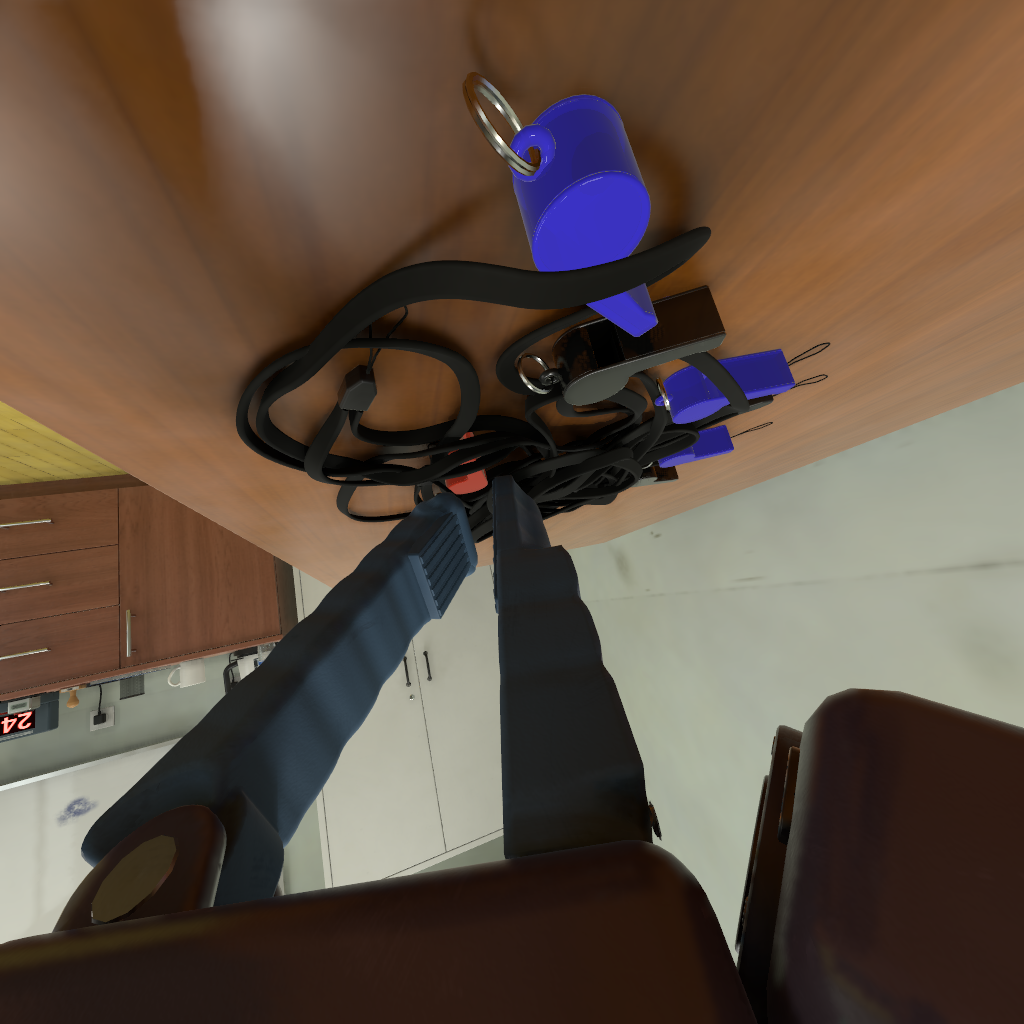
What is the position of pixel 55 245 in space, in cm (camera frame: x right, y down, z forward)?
(-7.8, -4.6, 6.7)

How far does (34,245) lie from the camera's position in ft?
0.22

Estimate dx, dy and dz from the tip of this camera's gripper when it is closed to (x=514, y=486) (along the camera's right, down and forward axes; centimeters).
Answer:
(0.8, -1.1, -2.1)

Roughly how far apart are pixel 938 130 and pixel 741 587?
74.3cm

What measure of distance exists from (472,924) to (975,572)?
2.028ft

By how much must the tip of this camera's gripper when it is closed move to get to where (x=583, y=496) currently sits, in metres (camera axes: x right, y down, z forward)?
(0.048, -0.009, 0.036)

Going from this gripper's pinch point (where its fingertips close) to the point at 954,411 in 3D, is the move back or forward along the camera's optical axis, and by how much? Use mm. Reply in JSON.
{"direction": "forward", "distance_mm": 218}

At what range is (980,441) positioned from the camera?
1.301ft

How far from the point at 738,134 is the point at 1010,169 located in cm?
8.4

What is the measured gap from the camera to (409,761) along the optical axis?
166.0 centimetres

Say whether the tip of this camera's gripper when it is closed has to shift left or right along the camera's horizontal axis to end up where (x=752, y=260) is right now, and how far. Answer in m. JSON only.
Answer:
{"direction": "right", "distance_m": 0.073}

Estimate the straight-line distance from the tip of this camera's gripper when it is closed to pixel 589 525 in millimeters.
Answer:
394

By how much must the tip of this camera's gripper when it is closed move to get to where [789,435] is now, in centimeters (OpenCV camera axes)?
(22.5, -6.0, 11.6)

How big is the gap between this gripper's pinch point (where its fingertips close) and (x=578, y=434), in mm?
60

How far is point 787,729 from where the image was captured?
0.06 metres

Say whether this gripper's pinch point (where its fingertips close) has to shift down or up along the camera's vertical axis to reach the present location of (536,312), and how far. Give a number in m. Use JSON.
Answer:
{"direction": "up", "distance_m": 0.055}

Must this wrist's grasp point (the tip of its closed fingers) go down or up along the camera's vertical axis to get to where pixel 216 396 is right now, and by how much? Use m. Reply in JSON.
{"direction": "up", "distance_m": 0.033}

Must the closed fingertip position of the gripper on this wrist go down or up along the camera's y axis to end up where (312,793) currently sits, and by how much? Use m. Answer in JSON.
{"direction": "down", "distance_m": 0.070}

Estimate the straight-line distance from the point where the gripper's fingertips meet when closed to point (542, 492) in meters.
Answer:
0.03

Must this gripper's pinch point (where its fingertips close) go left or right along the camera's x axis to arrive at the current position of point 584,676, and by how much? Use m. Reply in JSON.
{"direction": "right", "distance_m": 0.021}
